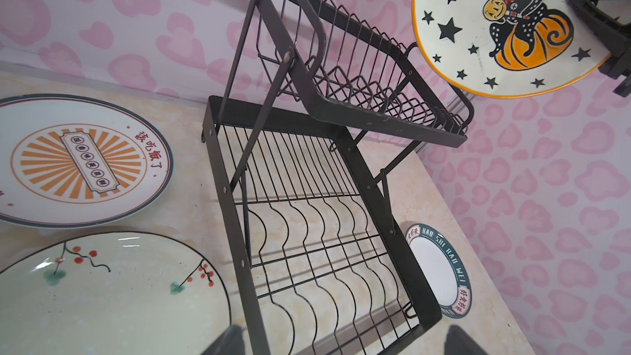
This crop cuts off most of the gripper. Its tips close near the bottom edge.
Do you need to move left to be aligned with the glossy round sunburst plate located at x=86, y=168? Answer yes or no.

yes

How much reach is still needed along the approach axis to get level with the star-and-cat plate located at x=503, y=38 in centimetres? Leave out the unit.

25

What lateral offset separates the star-and-cat plate located at x=503, y=38 from the gripper's fingertips in centimetres? Leave out the unit. Count right as positive.

18

Tell me whether the jaws would still fall short of the glossy round sunburst plate located at x=86, y=168 once pushed 10cm along their axis. Answer yes or no.

yes

